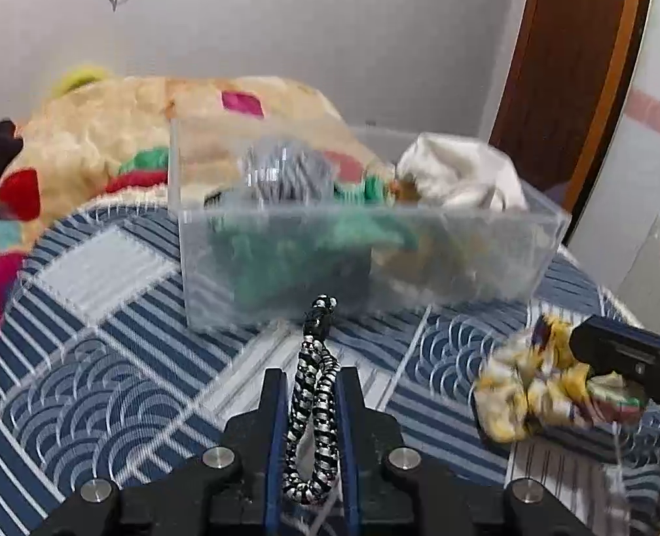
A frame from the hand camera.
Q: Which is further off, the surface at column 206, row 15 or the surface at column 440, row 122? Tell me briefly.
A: The surface at column 440, row 122 is further away.
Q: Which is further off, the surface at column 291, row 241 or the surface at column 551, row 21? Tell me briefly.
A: The surface at column 551, row 21 is further away.
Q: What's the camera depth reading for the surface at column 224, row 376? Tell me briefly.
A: 18.4 cm from the camera.
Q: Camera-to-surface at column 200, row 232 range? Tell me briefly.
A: Approximately 16.5 cm.
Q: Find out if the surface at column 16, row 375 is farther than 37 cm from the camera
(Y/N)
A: N
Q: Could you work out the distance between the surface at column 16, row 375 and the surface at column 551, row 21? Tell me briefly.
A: About 240.2 cm.
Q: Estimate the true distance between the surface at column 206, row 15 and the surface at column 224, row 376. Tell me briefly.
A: 149.1 cm
